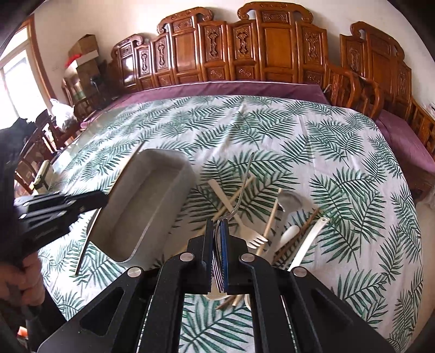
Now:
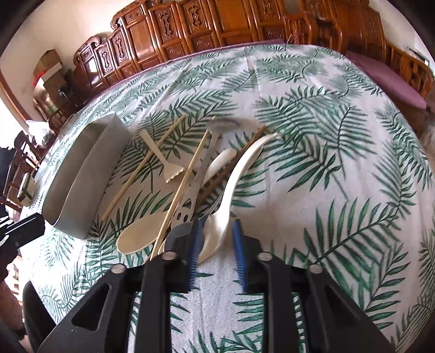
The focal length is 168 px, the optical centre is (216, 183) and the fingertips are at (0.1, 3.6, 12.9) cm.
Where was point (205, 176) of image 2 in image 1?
[277, 246]
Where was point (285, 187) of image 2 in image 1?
[325, 259]
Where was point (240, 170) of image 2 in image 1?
[306, 249]
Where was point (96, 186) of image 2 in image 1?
[165, 227]
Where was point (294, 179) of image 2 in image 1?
[331, 254]
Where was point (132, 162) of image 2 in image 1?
[202, 211]
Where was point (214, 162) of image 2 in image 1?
[284, 236]
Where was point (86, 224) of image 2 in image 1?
[150, 261]
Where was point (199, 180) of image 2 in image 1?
[273, 249]
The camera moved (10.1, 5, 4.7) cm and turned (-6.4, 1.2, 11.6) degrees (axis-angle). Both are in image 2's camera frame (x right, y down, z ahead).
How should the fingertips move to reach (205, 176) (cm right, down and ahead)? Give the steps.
Same point in image 1: (277, 246)
Lens distortion: too large to triangulate
Depth ≈ 16.5 cm
Right of the camera = (x - centre x) × depth / focal length = (205 - 216) × 16.5 / 168 = -1.1 cm
Down from the camera = (y - centre y) × depth / focal length = (176 - 183) × 16.5 / 168 = -0.7 cm
Offset = (right, down, depth) - fingertips = (-1.1, -0.7, 16.5) - (0.1, 3.6, 12.9) = (-1.2, -4.3, 3.6) cm
Would closing now pinch that exact spot? no
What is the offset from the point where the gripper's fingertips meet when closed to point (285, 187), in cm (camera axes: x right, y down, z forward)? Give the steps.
Same point in image 1: (325, 259)
Lens distortion: too large to triangulate
Depth ≈ 14.5 cm
Right of the camera ≈ 6.4 cm
Down from the camera ≈ 0.4 cm
Offset = (right, down, depth) - fingertips = (6.4, 0.4, 14.5) - (0.1, 3.6, 12.9) = (6.3, -3.2, 1.6) cm
Would closing now pinch that exact spot? no
